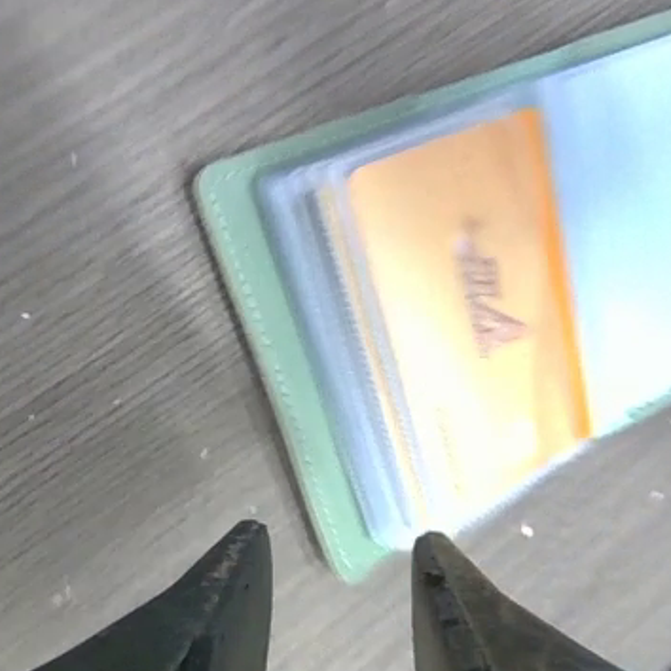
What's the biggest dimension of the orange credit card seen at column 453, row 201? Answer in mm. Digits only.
84
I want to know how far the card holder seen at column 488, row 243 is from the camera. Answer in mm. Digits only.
186
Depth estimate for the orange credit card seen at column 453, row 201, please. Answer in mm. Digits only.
179
